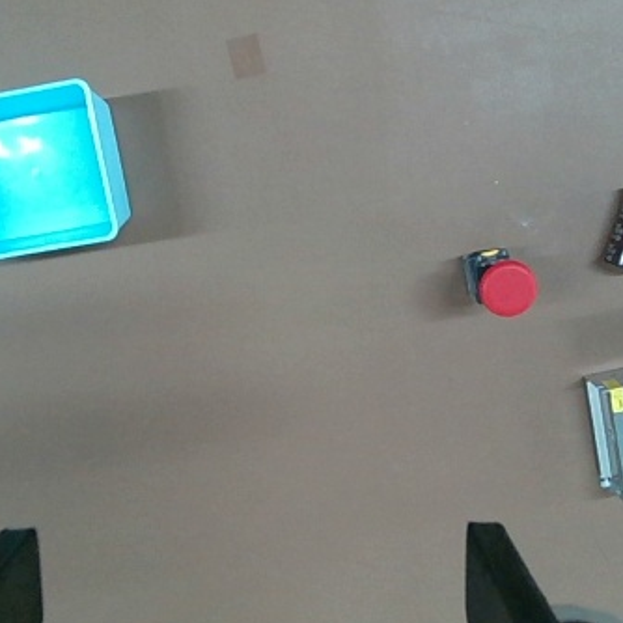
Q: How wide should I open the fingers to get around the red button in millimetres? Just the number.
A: 39
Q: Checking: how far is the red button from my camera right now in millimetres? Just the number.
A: 486
